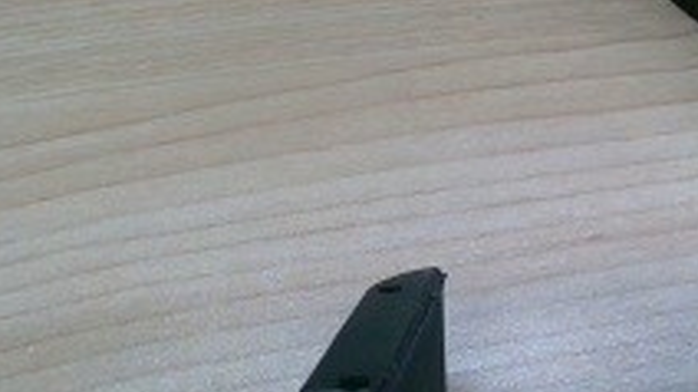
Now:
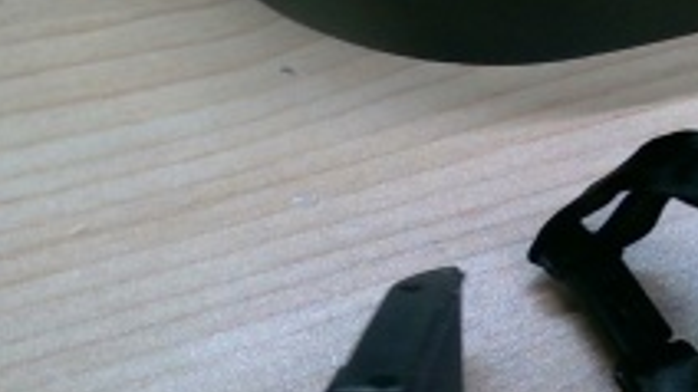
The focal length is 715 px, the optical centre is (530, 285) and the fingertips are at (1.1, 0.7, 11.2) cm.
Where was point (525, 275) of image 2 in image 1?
out of view
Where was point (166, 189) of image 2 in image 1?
[666, 205]
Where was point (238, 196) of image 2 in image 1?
out of view
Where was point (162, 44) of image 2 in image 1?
[635, 69]
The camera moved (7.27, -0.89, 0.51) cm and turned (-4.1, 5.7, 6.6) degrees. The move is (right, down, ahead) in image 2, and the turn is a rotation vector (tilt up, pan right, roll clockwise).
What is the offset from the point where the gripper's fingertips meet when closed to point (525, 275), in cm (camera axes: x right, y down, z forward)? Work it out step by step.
Match in image 1: out of view, so can't triangulate
Estimated depth: about 11.9 cm
Right of the camera = (x - centre x) * depth / focal length = (525 - 530) * 11.9 / 715 = -0.1 cm
Down from the camera = (y - centre y) * depth / focal length = (275 - 285) * 11.9 / 715 = -0.2 cm
Offset = (right, down, depth) - fingertips = (-0.1, -0.2, 11.9) - (1.1, 0.7, 11.2) = (-1.2, -0.9, 0.7) cm
Between the fingers? maybe
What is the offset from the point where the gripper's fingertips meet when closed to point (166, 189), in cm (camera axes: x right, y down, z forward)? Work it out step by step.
Match in image 1: (666, 205)
Lens distortion: small
Corrected for the turn = (666, 205) rotated by (4.1, -5.7, -6.6) degrees = (582, 143)
Shift in x = 582 - 166 = 416 px
Pixels from centre = 582 - 530 = 52 px
Depth = (focal length * move right - pixels from centre * move ahead) / shift = (715 * 7.27 - 52 * 0.51) / 416 = (5198.05 - 26.52) / 416 = 5171.53 / 416 = 12.4 cm
Right of the camera = (x - centre x) * depth / focal length = (166 - 530) * 12.4 / 715 = -6.3 cm
Down from the camera = (y - centre y) * depth / focal length = (189 - 285) * 12.4 / 715 = -1.7 cm
Offset = (right, down, depth) - fingertips = (-6.3, -1.7, 12.4) - (1.1, 0.7, 11.2) = (-7.4, -2.4, 1.2) cm
Between the fingers? no
